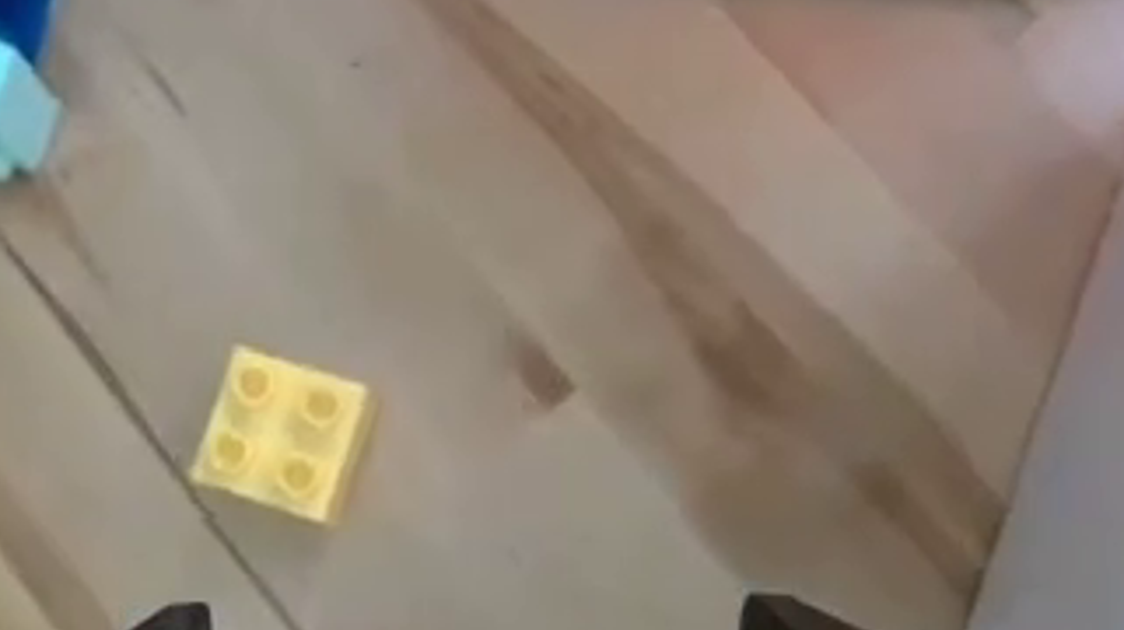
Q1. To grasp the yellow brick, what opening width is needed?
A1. 3.4cm

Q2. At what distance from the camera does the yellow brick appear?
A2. 25.2cm

